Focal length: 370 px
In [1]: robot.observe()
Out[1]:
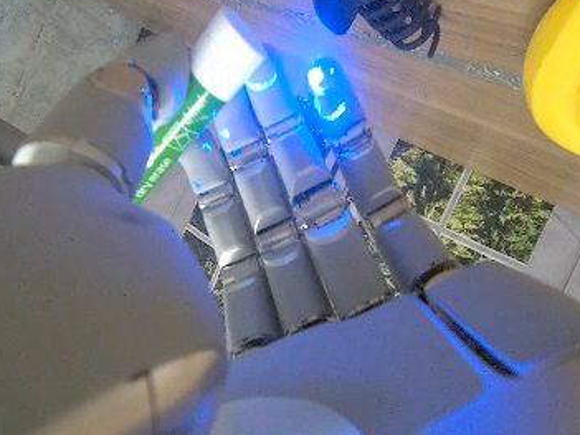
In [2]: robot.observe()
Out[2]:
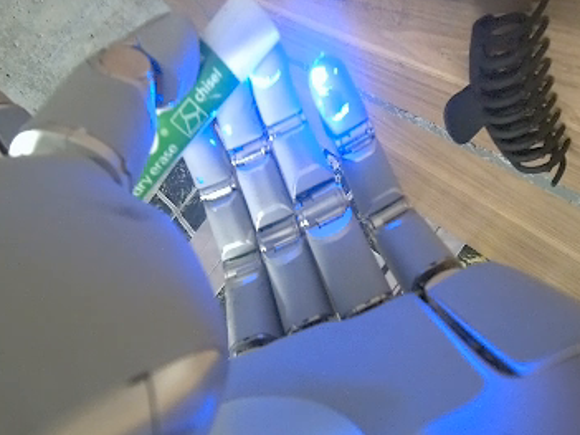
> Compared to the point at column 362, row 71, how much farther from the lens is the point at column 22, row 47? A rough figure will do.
Roughly 33 cm.
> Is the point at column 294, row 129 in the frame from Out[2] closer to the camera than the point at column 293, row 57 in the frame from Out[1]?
Yes.
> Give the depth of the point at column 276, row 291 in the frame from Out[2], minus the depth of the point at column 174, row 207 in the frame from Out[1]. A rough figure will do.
-66 cm.
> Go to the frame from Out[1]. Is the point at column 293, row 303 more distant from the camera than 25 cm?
No.
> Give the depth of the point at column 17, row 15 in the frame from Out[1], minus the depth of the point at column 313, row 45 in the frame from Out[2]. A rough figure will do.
32 cm.
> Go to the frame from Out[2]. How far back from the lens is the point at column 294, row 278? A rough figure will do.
Roughly 13 cm.
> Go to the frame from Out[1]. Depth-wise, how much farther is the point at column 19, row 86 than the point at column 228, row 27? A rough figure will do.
Roughly 66 cm.
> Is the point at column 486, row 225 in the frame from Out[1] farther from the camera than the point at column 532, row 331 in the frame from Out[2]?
Yes.
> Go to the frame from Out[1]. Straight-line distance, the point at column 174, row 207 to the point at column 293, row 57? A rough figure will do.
Roughly 42 cm.
